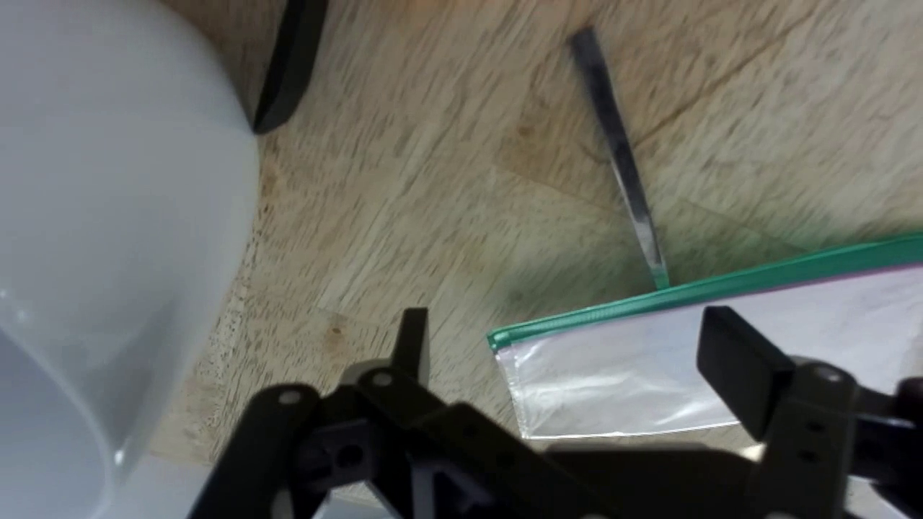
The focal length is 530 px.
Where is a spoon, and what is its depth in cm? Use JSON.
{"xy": [622, 154], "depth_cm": 16.4}
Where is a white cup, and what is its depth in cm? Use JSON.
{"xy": [138, 145], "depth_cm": 9.6}
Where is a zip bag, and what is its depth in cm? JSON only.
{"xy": [620, 367], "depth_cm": 21.7}
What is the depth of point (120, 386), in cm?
9.0
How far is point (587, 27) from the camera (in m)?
0.143
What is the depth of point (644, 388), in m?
0.225
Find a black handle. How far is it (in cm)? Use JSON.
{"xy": [292, 68], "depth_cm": 14.3}
